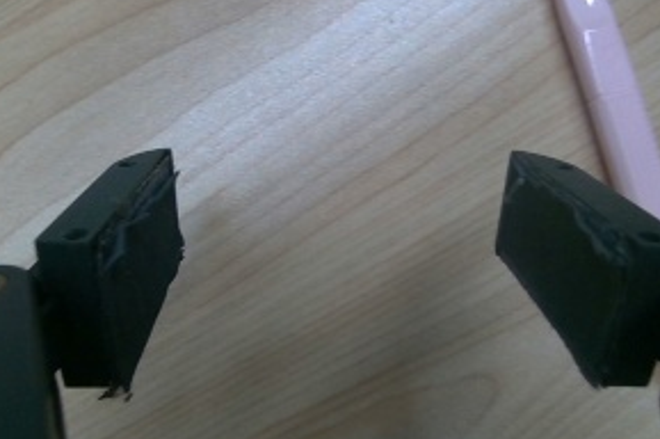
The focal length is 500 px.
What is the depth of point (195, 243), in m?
0.127
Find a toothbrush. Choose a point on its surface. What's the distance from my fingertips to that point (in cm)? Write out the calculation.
Where the fingertips would meet: pixel (353, 218), depth ≈ 11.2 cm
Toothbrush: pixel (613, 88), depth ≈ 13.3 cm
Ahead = object depth - fingertip depth = 13.3 - 11.2 = 2.1 cm
Right of the fingertips ≈ 7.3 cm
Down from the fingertips ≈ -3.4 cm
Distance = √(ahead² + right² + down²) = √(2.1² + 7.3² + (-3.4)²) = 8.3 cm
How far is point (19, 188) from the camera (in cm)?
12.6
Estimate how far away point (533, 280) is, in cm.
9.4
